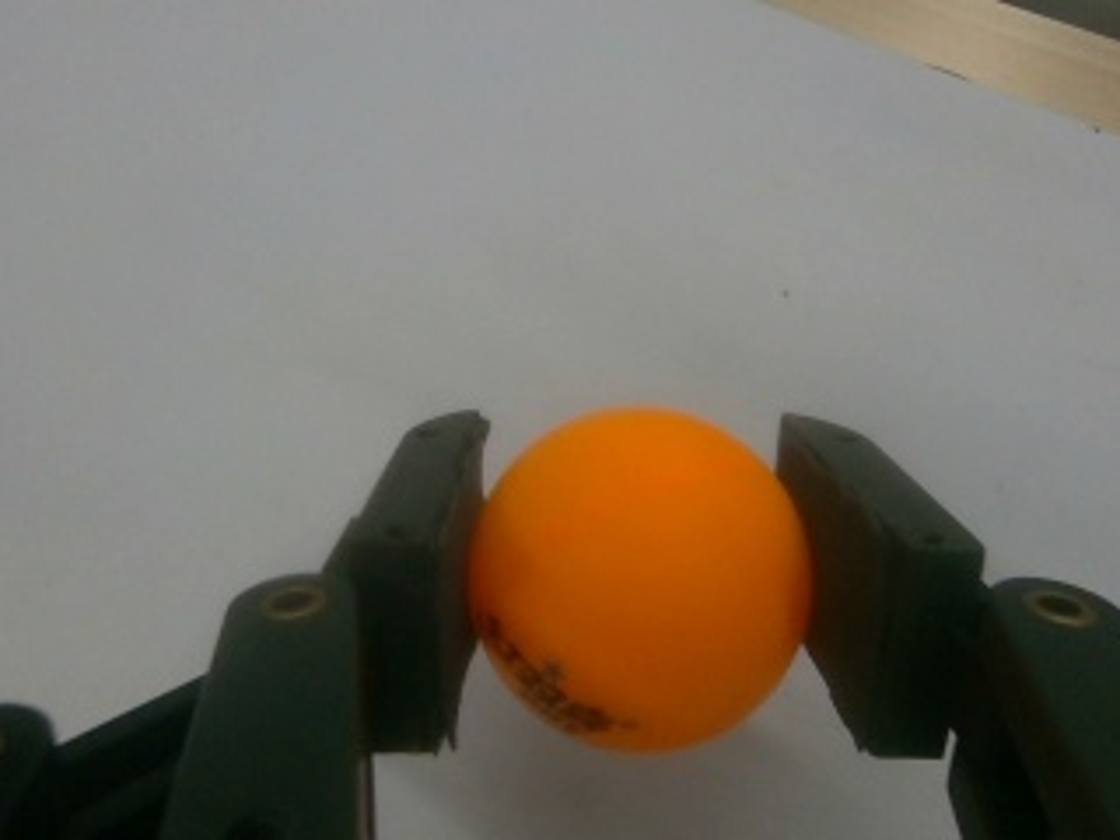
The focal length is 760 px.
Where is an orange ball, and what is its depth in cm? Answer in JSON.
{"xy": [638, 568], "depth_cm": 7.2}
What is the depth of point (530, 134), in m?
0.216
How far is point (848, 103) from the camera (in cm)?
22.6
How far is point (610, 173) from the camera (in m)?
0.207
